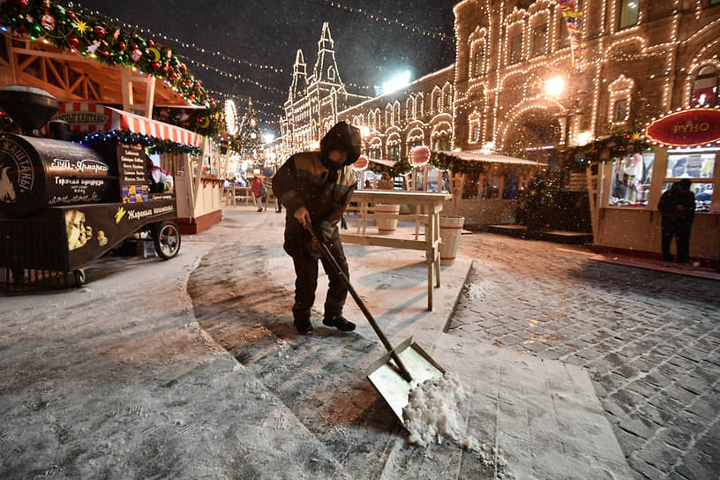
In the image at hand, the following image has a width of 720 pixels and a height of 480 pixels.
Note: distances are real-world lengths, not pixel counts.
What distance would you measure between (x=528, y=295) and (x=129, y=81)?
32.3 feet

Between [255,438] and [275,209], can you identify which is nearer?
[255,438]

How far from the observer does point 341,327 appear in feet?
10.9

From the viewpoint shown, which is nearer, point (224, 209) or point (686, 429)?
point (686, 429)

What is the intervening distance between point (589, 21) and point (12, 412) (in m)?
23.4

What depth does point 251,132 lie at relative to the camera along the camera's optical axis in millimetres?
24609

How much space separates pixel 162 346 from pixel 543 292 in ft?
16.6

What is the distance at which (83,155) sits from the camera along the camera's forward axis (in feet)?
15.1

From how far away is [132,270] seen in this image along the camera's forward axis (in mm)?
5363

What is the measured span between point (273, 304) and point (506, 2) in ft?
81.9

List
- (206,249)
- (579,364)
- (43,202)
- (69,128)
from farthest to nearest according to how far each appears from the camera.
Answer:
(206,249), (69,128), (43,202), (579,364)

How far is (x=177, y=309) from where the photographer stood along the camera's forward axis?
3723mm

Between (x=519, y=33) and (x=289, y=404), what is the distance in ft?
81.4

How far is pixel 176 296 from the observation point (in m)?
4.14

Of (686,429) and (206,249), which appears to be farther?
(206,249)

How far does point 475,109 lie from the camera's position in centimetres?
2308

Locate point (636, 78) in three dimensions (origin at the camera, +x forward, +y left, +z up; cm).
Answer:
(1509, -1257, 736)

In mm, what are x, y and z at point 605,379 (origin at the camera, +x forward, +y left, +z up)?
(2699, -1997, -1137)

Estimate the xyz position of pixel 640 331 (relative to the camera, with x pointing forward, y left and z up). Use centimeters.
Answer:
(371, -313, -102)

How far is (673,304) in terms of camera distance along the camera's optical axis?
466cm

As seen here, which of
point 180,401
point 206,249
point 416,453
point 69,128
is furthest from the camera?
point 206,249

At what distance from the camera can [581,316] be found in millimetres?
4137

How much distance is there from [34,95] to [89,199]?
1.46 meters
